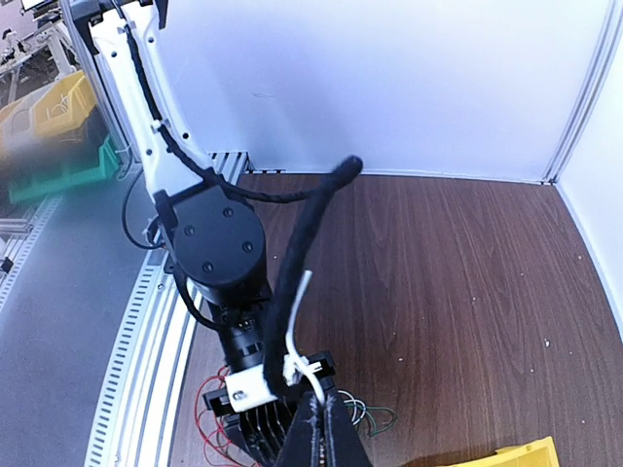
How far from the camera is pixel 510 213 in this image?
1.844 feet

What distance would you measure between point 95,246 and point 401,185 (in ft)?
1.983

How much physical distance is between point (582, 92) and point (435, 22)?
1.173 feet

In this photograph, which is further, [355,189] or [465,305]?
[355,189]

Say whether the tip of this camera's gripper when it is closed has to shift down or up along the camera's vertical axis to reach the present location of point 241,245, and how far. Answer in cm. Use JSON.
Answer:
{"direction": "up", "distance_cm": 4.6}

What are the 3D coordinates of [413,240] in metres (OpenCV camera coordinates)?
(0.160, 0.015, 0.531)

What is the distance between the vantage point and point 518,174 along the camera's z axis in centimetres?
66.5

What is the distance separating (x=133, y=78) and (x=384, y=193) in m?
0.476

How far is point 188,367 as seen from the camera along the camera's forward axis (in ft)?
1.322

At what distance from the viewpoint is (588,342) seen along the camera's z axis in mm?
383

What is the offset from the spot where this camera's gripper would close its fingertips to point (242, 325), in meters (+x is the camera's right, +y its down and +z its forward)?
(-0.057, 0.016, 0.145)

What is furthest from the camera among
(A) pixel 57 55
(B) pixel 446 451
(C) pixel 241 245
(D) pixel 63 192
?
(A) pixel 57 55

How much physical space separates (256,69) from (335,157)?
0.247m

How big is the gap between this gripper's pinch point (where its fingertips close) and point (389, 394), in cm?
33.4

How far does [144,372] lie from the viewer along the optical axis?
0.394 meters

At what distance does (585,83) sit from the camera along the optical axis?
0.466 metres

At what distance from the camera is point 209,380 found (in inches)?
15.44

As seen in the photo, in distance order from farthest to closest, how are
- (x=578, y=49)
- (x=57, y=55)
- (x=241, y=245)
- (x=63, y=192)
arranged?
(x=57, y=55) > (x=63, y=192) > (x=578, y=49) > (x=241, y=245)

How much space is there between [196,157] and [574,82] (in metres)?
0.700

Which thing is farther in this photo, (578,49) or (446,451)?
(578,49)

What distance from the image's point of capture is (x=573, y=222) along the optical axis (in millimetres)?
543

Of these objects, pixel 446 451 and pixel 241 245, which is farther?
pixel 446 451

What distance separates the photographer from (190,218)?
19.6cm

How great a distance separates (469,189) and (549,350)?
34.5 cm

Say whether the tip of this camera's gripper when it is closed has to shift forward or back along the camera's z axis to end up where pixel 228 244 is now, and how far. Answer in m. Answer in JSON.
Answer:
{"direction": "forward", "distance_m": 0.099}

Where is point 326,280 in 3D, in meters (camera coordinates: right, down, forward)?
(0.015, 0.073, 0.488)

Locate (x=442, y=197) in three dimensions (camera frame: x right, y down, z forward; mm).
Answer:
(238, -65, 593)
